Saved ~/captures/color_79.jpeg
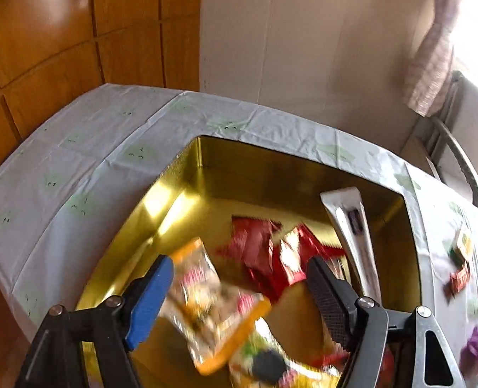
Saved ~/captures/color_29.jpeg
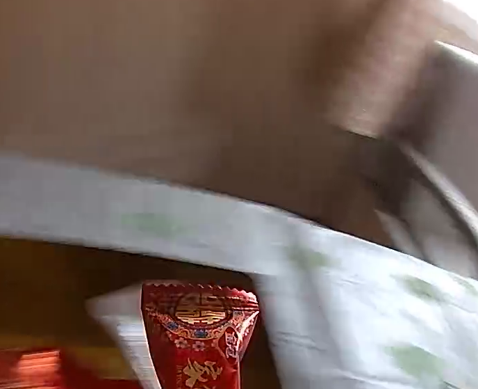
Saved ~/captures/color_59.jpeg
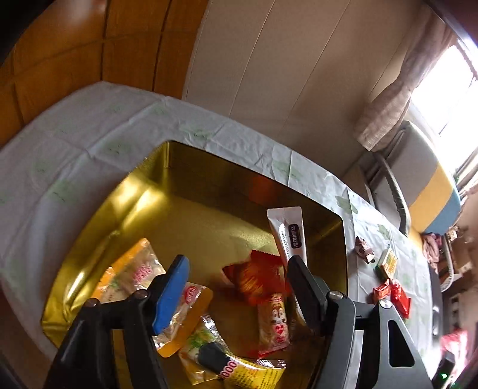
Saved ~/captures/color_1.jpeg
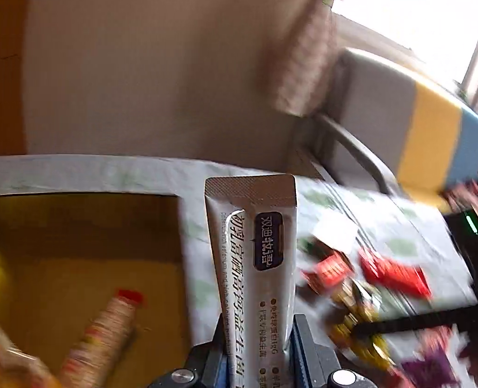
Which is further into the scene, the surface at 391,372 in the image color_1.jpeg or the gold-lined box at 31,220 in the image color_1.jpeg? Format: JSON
{"result": "gold-lined box at 31,220 in the image color_1.jpeg"}
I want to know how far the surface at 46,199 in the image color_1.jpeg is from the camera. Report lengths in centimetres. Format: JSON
{"result_cm": 26.8}
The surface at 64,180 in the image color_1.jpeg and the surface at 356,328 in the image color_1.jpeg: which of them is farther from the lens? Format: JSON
{"result": "surface at 64,180 in the image color_1.jpeg"}
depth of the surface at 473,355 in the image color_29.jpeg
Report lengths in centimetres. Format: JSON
{"result_cm": 40.4}
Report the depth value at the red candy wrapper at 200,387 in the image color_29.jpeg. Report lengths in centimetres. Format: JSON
{"result_cm": 9.7}
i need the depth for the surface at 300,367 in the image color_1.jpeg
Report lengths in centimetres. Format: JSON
{"result_cm": 7.8}
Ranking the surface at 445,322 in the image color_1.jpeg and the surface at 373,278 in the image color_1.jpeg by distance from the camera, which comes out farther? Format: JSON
{"result": "surface at 373,278 in the image color_1.jpeg"}
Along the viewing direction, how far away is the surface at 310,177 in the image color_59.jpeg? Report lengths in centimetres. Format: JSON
{"result_cm": 36.3}
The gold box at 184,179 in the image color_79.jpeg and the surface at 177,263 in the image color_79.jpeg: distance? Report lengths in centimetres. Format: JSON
{"result_cm": 12.2}
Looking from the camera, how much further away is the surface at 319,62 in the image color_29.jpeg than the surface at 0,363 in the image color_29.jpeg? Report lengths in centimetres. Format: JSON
{"result_cm": 107.4}
